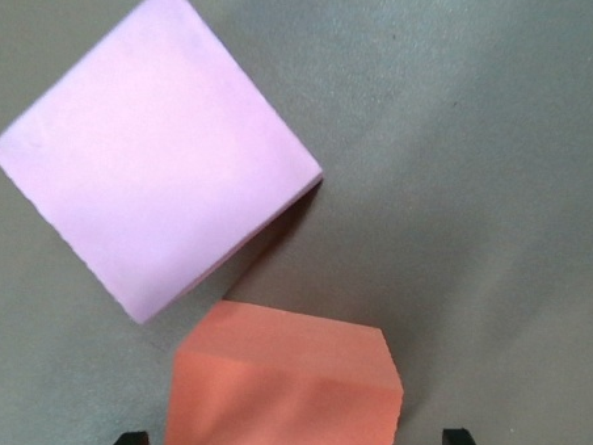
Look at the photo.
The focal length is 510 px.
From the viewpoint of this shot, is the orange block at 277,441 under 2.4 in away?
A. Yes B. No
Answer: B.
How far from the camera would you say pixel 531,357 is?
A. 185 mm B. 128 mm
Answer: A.
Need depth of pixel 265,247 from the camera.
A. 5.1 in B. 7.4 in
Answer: B.
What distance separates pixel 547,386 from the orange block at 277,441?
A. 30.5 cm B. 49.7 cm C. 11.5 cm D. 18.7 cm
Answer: C.
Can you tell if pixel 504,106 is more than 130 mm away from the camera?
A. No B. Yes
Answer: B.
